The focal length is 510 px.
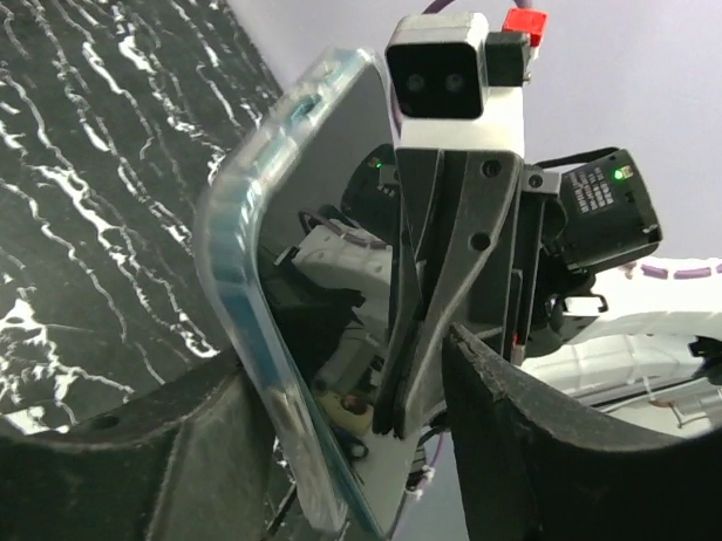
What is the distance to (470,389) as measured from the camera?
110 mm

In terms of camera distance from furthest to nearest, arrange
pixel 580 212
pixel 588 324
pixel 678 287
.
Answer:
1. pixel 678 287
2. pixel 588 324
3. pixel 580 212

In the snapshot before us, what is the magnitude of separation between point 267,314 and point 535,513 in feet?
0.17

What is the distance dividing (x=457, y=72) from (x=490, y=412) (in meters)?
0.17

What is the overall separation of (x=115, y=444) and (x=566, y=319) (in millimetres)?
325

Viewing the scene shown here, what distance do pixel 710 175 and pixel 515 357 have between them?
1.852ft

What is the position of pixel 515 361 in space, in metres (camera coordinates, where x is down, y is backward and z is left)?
(0.041, -0.227, -0.070)

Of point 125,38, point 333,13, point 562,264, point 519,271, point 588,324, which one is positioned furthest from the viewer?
point 333,13

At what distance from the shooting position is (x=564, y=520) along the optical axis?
60 millimetres

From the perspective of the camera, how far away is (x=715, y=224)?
2.122 feet

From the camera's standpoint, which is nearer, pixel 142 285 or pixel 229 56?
pixel 142 285

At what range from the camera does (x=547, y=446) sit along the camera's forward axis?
2.50 inches

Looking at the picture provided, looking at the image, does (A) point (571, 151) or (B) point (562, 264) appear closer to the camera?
(B) point (562, 264)

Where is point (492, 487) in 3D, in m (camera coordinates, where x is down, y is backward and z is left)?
(0.039, -0.091, -0.024)

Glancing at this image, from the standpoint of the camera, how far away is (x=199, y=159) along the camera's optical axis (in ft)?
1.71

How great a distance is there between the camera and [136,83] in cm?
49.0

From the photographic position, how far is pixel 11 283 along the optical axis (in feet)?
1.07

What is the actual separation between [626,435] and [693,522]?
0.03 meters

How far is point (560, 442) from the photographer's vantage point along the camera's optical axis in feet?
0.20

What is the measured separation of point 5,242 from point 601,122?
0.64m

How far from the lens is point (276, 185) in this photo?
90 mm

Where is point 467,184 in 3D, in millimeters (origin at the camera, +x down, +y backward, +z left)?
(-35, -208, -44)

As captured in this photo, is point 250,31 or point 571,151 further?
point 250,31
